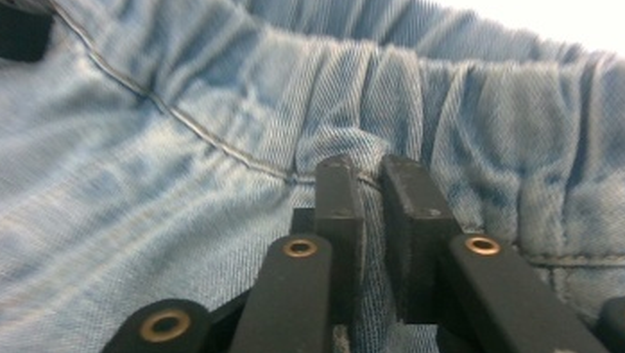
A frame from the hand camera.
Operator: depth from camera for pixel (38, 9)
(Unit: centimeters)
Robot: Approximately 14.7 cm.
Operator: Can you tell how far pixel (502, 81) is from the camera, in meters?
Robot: Roughly 0.100 m.
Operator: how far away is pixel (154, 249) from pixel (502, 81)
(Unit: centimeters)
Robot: I'd say 10.8 cm.
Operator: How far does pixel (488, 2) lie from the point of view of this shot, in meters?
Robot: That's 0.177 m.
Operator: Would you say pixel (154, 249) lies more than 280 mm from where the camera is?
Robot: Nope.
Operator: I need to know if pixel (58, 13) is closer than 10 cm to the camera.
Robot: Nope.
